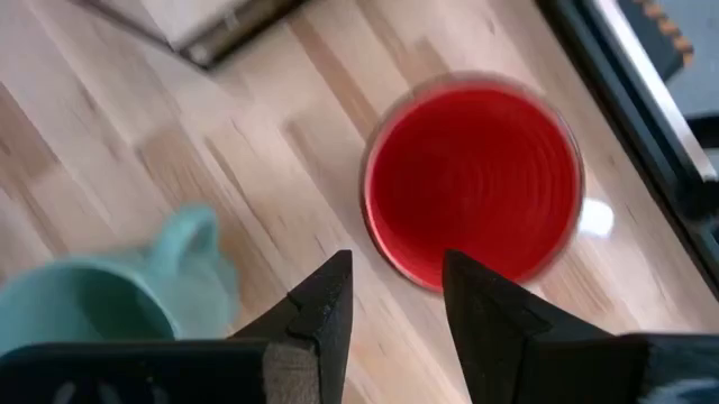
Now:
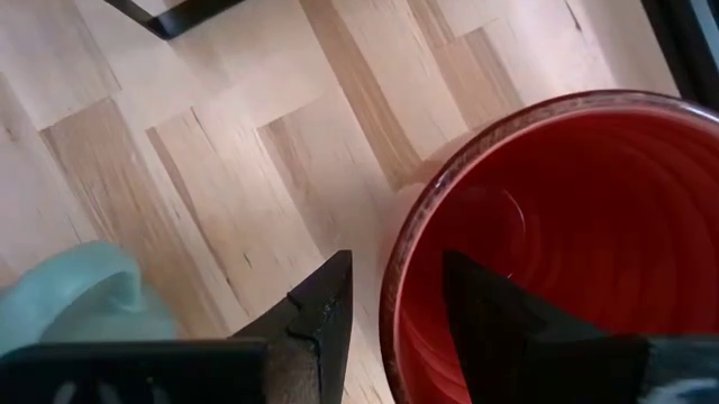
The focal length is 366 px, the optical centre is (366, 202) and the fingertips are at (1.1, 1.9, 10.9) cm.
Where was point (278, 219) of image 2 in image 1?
[300, 190]
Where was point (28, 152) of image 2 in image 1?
[128, 167]
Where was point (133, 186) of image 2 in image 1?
[198, 181]
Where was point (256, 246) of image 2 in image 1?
[287, 211]
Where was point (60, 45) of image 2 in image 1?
[139, 89]
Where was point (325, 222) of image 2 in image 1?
[332, 187]
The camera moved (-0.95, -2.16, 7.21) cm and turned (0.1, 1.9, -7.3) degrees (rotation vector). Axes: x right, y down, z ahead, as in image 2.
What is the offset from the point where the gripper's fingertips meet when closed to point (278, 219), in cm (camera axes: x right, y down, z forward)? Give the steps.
In image 1: (300, 190)
Lens distortion: small
Without the rotation = (300, 190) rotated by (-0.1, -1.9, 7.3) degrees = (289, 181)
Parallax in y = 181 - 219 = -38 px
Pixels from centre = 181 - 202 = -21 px
Depth = (focal length × move down - pixels from centre × move ahead) / parallax = (366 × (-2.16) - (-21) × 7.21) / (-38) = (-790.56 - (-151.41)) / (-38) = -639.15 / (-38) = 16.8 cm
Right of the camera = (x - centre x) × depth / focal length = (278 - 366) × 16.8 / 366 = -4.0 cm
Down from the camera = (y - centre y) × depth / focal length = (219 - 202) × 16.8 / 366 = 0.8 cm
Offset = (right, down, depth) - fingertips = (-4.0, 0.8, 16.8) - (1.1, 1.9, 10.9) = (-5.1, -1.1, 5.9) cm
Between the fingers? no
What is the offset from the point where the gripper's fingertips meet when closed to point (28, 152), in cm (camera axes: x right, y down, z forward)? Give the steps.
In image 1: (128, 167)
Lens distortion: small
Without the rotation = (128, 167) rotated by (-0.1, -1.9, 7.3) degrees = (117, 135)
Parallax in x = 117 - 28 = 89 px
Pixels from centre = 117 - 366 = -249 px
Depth = (focal length × move right - pixels from centre × move ahead) / parallax = (366 × (-0.95) - (-249) × 7.21) / 89 = (-347.7 - (-1795.29)) / 89 = 1447.59 / 89 = 16.3 cm
Right of the camera ≈ -15.3 cm
Down from the camera ≈ -2.3 cm
Offset = (right, down, depth) - fingertips = (-15.3, -2.3, 16.3) - (1.1, 1.9, 10.9) = (-16.4, -4.2, 5.4) cm
Between the fingers? no
